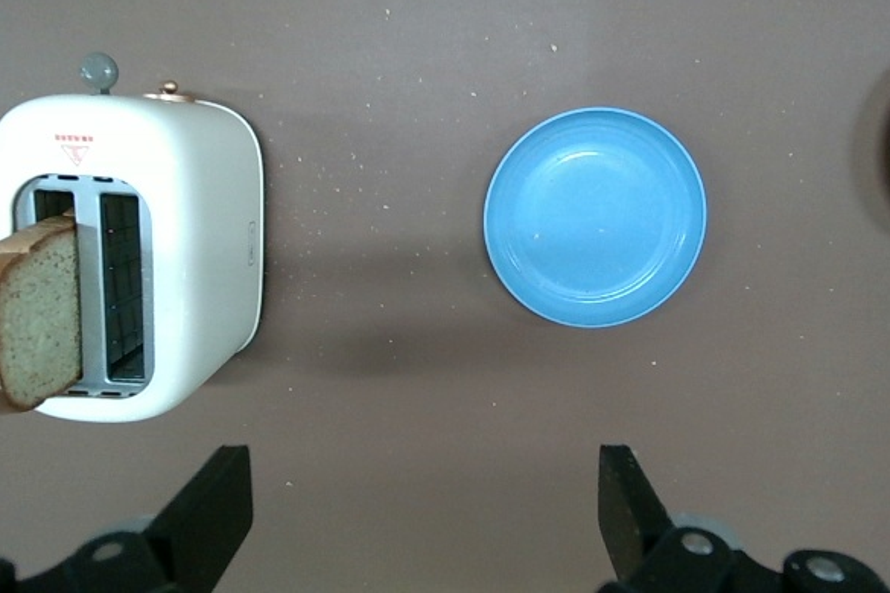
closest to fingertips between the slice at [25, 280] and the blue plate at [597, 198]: the slice
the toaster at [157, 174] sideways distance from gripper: 18.6 cm to the left
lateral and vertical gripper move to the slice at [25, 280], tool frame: 24.3 cm to the left / 2.1 cm up
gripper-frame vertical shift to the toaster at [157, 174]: 8.2 cm up
